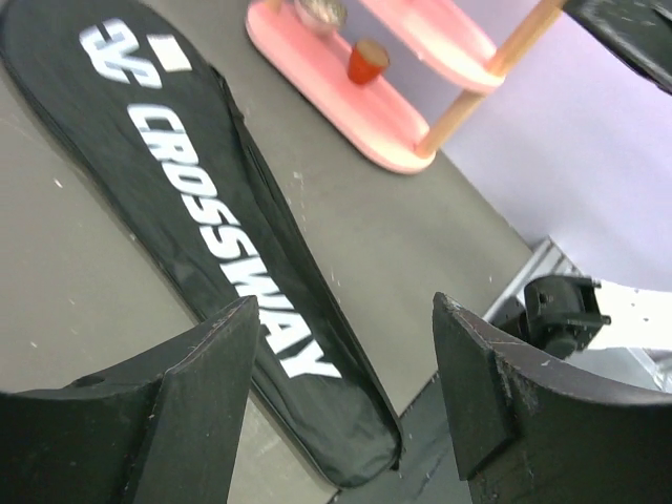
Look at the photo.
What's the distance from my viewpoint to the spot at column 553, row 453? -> 6.2 cm
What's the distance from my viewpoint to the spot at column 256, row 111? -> 59.1 cm
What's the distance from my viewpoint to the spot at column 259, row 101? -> 60.6 cm
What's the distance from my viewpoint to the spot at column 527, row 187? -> 76.4 cm
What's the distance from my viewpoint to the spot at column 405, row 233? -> 60.5 cm
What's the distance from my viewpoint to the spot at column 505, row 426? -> 8.0 cm
